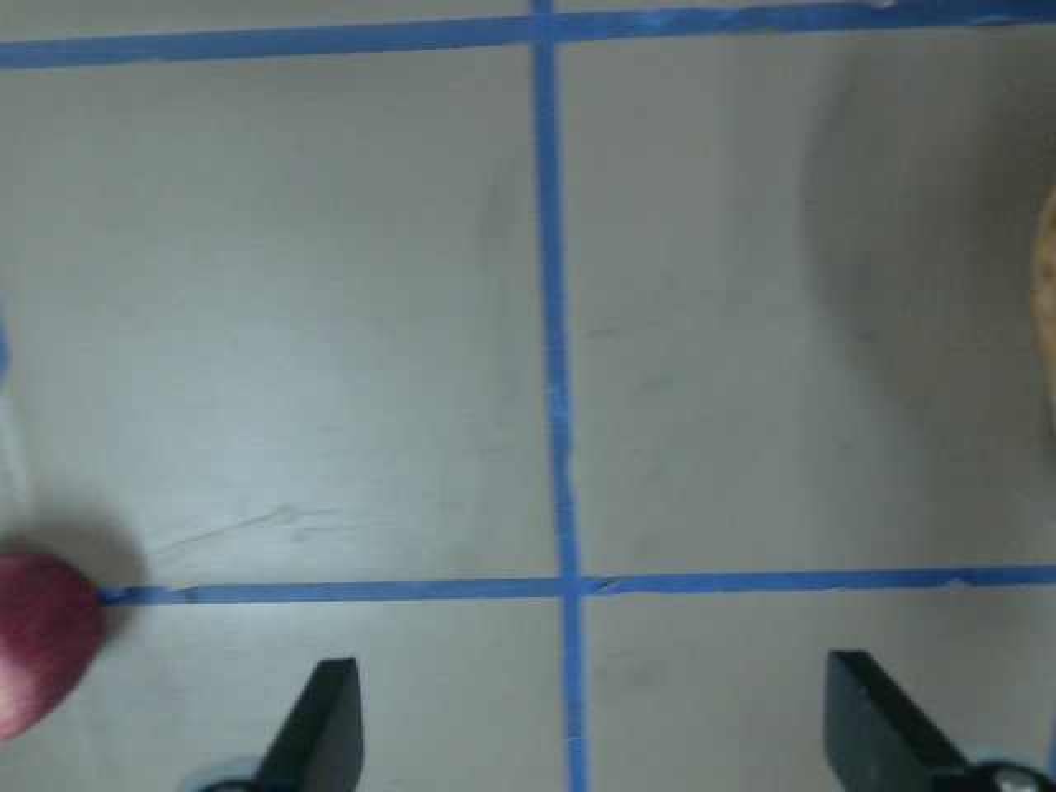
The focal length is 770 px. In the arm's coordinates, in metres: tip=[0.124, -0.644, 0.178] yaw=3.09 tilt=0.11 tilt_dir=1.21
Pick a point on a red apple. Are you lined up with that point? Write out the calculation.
Red apple: pixel (53, 626)
Spot straight below the gripper: (572, 443)
Error right in the picture ≈ -0.224 m
Error up in the picture ≈ -0.070 m
Picture right, in the arm's axes = (cos(yaw), sin(yaw)) = (cos(3.09), sin(3.09)) = (-0.999, 0.052)
Picture up, in the arm's axes = (-sin(yaw), cos(yaw)) = (-0.052, -0.999)
Move = error right · picture right + error up · picture up = -0.224 · (-0.999, 0.052) + (-0.070) · (-0.052, -0.999) = (0.227, 0.058) m
Target = tip + move = (0.124, -0.644) + (0.227, 0.058) = (0.351, -0.586) m
Distance to move = √(0.227² + 0.058²) = 0.234 m
Lined up (within 0.02 m)? 0.234 ≥ 0.02, so no
